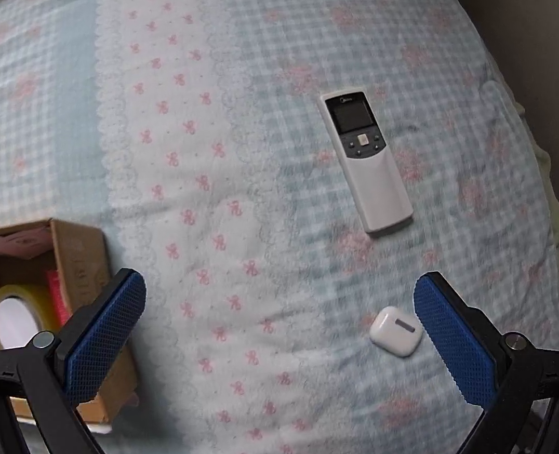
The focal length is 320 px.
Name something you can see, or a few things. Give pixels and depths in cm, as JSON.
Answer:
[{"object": "red carton", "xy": [56, 306], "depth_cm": 24.1}, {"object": "cardboard box", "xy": [79, 264], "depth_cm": 22.5}]

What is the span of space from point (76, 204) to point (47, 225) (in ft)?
0.312

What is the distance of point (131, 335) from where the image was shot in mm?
290

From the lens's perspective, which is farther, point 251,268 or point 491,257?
point 491,257

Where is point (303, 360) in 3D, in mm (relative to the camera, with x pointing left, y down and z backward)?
(-24, 137, -305)

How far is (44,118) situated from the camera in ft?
0.947

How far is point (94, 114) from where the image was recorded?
0.979ft

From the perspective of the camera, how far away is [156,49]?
313 mm

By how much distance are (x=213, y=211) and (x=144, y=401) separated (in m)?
0.220

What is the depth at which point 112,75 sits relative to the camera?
0.304m

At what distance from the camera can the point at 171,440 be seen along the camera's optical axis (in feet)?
0.908

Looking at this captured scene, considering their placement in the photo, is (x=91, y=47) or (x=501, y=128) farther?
(x=501, y=128)

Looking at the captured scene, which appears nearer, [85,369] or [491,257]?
[85,369]

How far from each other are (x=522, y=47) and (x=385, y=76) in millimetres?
421

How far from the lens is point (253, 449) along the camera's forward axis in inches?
11.22

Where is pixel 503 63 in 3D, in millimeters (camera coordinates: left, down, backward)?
(-496, -336, -501)

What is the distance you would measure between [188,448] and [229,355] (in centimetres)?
12.7

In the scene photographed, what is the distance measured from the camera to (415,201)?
33.3 centimetres
